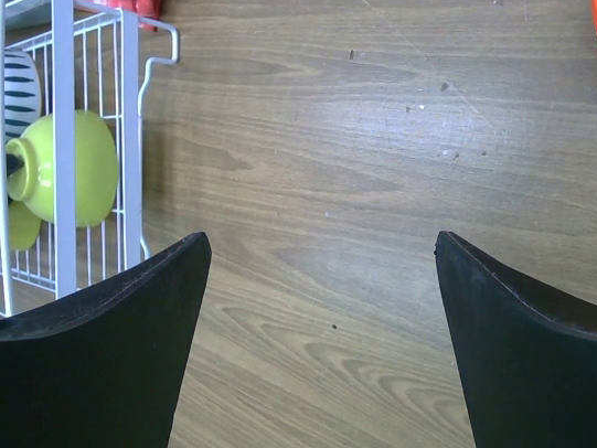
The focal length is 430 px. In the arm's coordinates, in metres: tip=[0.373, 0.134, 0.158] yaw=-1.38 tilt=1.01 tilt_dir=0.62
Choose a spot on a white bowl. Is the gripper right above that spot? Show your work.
White bowl: pixel (22, 88)
Spot straight below the gripper: (454, 217)
Offset right in the picture ≈ -0.421 m
Offset up in the picture ≈ 0.122 m
Picture right, in the arm's axes = (cos(yaw), sin(yaw)) = (cos(-1.38), sin(-1.38)) = (0.190, -0.982)
Picture up, in the arm's axes = (-sin(yaw), cos(yaw)) = (0.982, 0.190)
Move = offset right × picture right + offset up × picture up = -0.421 × (0.190, -0.982) + 0.122 × (0.982, 0.190) = (0.040, 0.437) m
New position = tip + move = (0.373, 0.134) + (0.040, 0.437) = (0.413, 0.571) m
Length of the move = √(0.040² + 0.437²) = 0.439 m
Lined up (within 0.02 m)? 0.439 ≥ 0.02, so no
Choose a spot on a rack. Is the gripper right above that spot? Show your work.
Rack: pixel (68, 89)
Spot straight below the gripper: (454, 217)
Offset right in the picture ≈ -0.253 m
Offset up in the picture ≈ 0.093 m
Picture right, in the arm's axes = (cos(yaw), sin(yaw)) = (cos(-1.38), sin(-1.38)) = (0.190, -0.982)
Picture up, in the arm's axes = (-sin(yaw), cos(yaw)) = (0.982, 0.190)
Move = offset right × picture right + offset up × picture up = -0.253 × (0.190, -0.982) + 0.093 × (0.982, 0.190) = (0.043, 0.266) m
New position = tip + move = (0.373, 0.134) + (0.043, 0.266) = (0.416, 0.400) m
Length of the move = √(0.043² + 0.266²) = 0.269 m
Lined up (within 0.02 m)? 0.269 ≥ 0.02, so no
